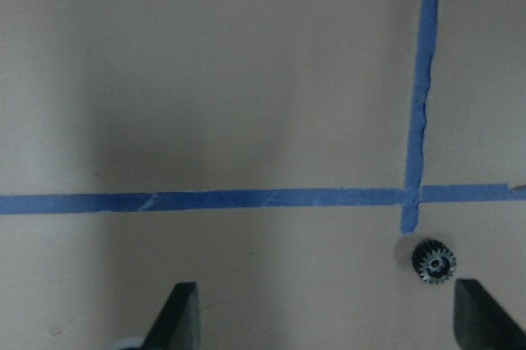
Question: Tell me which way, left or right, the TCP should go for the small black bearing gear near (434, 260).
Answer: right

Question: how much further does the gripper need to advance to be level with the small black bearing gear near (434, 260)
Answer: roughly 7.0 centimeters

